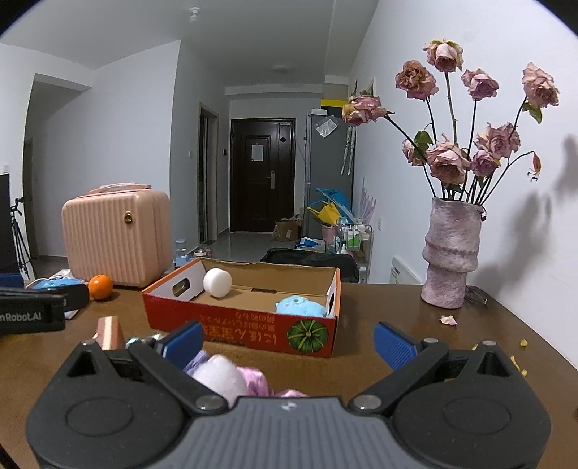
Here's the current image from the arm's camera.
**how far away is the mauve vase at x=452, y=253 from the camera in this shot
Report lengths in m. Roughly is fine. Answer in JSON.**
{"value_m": 0.5}

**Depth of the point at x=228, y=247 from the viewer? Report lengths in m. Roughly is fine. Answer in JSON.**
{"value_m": 3.9}

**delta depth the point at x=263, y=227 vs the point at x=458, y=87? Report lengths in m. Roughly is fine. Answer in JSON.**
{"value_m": 4.3}

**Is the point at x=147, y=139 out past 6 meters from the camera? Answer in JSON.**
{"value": false}

